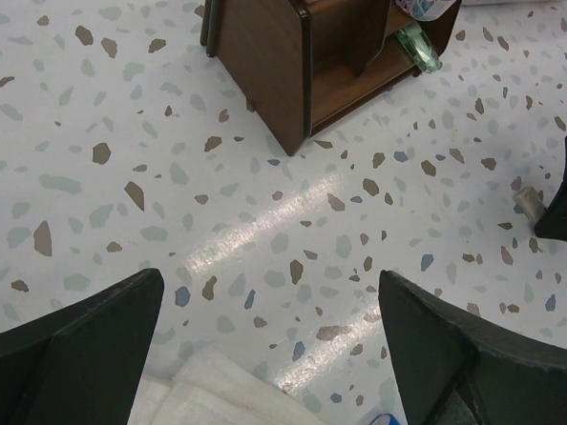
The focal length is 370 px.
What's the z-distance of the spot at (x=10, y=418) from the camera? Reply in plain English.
The depth at the spot at (x=10, y=418) is 67 mm.

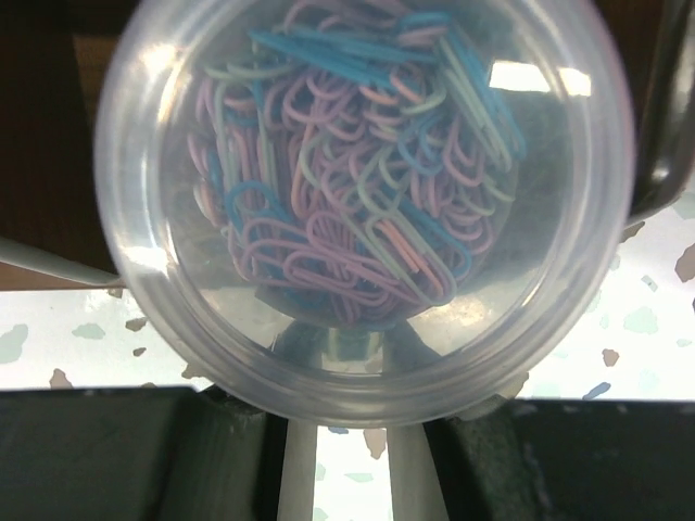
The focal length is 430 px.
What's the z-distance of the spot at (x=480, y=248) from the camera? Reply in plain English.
The depth at the spot at (x=480, y=248) is 63 mm.

